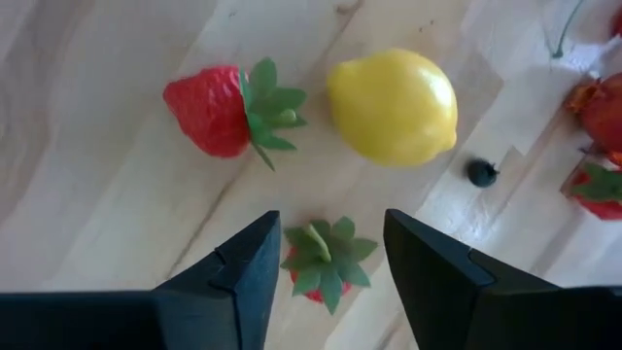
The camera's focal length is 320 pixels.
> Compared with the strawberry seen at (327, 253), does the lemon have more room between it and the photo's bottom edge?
yes
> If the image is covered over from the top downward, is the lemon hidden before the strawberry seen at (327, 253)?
yes
